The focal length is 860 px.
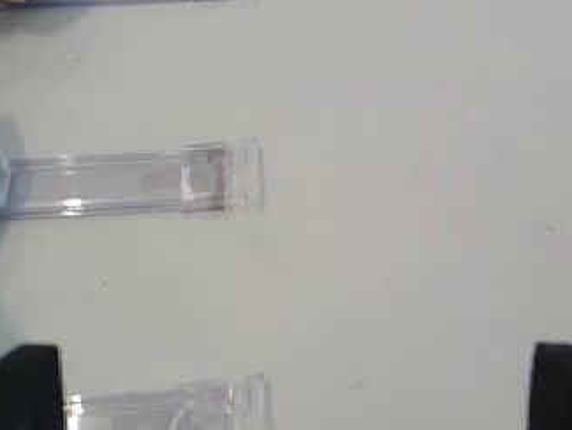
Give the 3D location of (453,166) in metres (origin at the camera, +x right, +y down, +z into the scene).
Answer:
(0.080, -0.023, 0.410)

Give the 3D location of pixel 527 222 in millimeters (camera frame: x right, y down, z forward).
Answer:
(110, 4, 389)

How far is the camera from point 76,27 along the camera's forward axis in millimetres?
475

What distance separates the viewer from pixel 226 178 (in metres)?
0.409

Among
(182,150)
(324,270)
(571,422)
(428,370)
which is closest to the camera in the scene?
(571,422)

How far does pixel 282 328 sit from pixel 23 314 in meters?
0.110

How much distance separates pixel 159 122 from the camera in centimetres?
43.1

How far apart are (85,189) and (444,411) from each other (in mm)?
194

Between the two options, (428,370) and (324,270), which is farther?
(324,270)

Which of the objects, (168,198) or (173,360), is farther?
(168,198)

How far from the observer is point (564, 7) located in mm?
477

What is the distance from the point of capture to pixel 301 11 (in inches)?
18.88

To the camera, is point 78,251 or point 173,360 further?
point 78,251

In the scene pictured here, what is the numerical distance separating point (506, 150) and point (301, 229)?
11.0cm

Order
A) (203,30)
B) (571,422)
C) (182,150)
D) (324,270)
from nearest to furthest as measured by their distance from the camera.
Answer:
(571,422) < (324,270) < (182,150) < (203,30)

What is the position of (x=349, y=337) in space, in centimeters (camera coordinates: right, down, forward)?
(2.6, 5.1, 35.6)

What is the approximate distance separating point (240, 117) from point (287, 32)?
6.7 centimetres

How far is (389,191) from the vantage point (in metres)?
0.402

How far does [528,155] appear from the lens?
16.26 inches

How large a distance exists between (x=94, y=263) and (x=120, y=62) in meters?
0.128

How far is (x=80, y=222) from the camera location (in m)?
0.395

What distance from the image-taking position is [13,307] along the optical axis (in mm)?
369

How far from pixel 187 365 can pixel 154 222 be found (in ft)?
0.248
